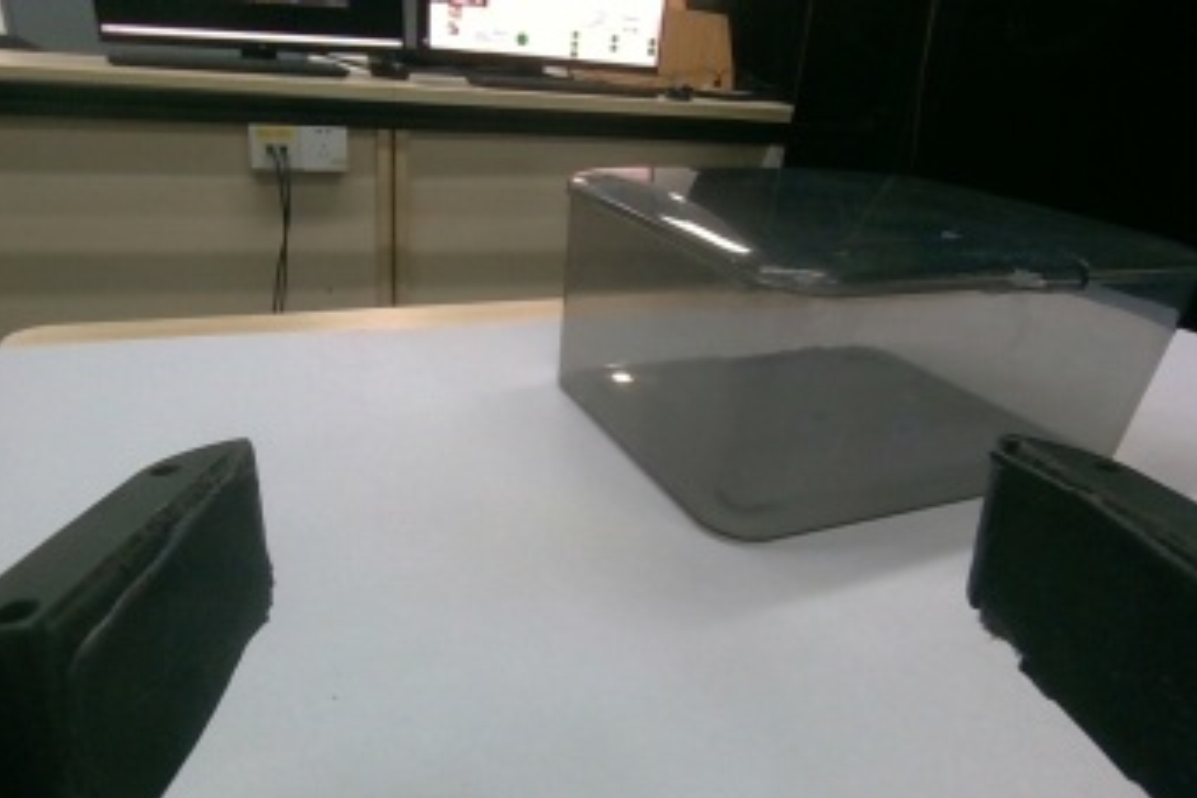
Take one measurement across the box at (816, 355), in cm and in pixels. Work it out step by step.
Actual size ≈ 25.6 cm
Edge pixels: (561, 350), (1159, 363)
Size in the image = √((1159 − 561)² + (363 − 350)²) = 598 px
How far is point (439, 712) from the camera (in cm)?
19.9
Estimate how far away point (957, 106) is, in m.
1.400
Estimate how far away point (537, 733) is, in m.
0.195
